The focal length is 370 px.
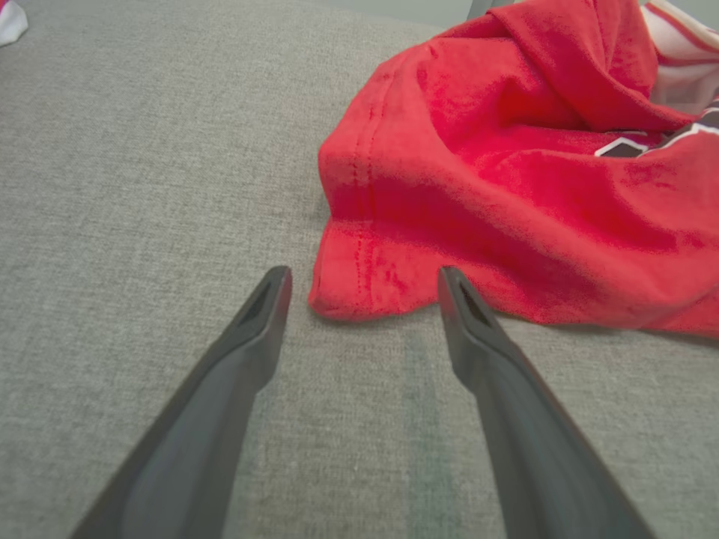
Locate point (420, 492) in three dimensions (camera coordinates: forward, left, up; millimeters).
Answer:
(103, -17, -63)

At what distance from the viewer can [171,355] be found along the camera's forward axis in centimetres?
10.9

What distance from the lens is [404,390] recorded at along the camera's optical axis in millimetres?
116

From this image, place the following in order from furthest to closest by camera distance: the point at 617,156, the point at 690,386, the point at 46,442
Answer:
the point at 617,156 → the point at 690,386 → the point at 46,442

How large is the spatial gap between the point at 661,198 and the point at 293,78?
19.1 cm

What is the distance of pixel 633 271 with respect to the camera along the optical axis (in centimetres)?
12.3

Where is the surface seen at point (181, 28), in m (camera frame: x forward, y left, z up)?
(0.226, 0.116, 0.158)

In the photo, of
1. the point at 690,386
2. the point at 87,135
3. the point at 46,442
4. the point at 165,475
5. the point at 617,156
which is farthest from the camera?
the point at 617,156

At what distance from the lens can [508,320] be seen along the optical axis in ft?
0.440

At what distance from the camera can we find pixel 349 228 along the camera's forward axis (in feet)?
0.437

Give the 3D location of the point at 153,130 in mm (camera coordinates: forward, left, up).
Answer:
(160, 94, 64)

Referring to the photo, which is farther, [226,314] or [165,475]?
[226,314]

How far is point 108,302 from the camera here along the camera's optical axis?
114 mm

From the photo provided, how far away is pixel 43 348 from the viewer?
10.4cm

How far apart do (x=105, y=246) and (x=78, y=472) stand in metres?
0.071

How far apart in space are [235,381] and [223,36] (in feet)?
0.792

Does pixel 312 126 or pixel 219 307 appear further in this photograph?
pixel 312 126

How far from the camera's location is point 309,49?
23.1 centimetres

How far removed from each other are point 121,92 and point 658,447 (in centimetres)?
26.9

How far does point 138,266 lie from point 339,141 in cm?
8.1

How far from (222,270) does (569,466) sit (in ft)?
0.363

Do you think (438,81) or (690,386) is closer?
(690,386)

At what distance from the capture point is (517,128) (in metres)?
0.186
